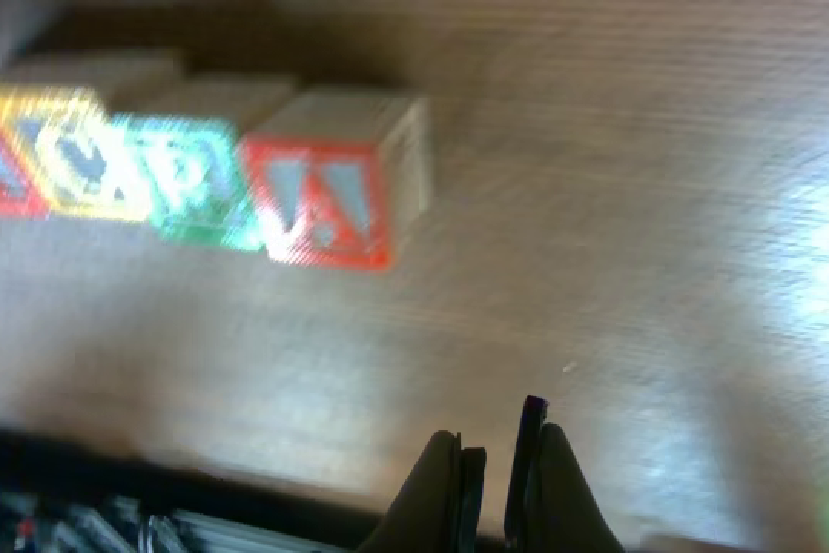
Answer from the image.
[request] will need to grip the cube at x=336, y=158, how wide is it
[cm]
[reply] 4.5
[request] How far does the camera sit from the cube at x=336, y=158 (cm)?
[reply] 9.9
